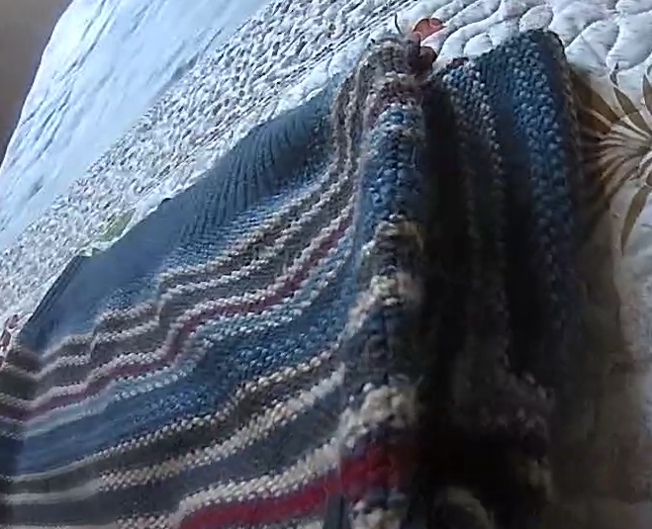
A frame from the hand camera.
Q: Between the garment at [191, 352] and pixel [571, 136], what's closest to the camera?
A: pixel [571, 136]
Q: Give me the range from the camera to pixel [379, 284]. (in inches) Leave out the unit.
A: 6.0
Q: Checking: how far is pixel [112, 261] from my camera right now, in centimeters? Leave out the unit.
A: 48.4
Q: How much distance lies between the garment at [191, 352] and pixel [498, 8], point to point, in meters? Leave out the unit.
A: 0.244
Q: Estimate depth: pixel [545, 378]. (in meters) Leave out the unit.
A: 0.176
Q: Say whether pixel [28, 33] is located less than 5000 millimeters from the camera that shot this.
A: Yes.
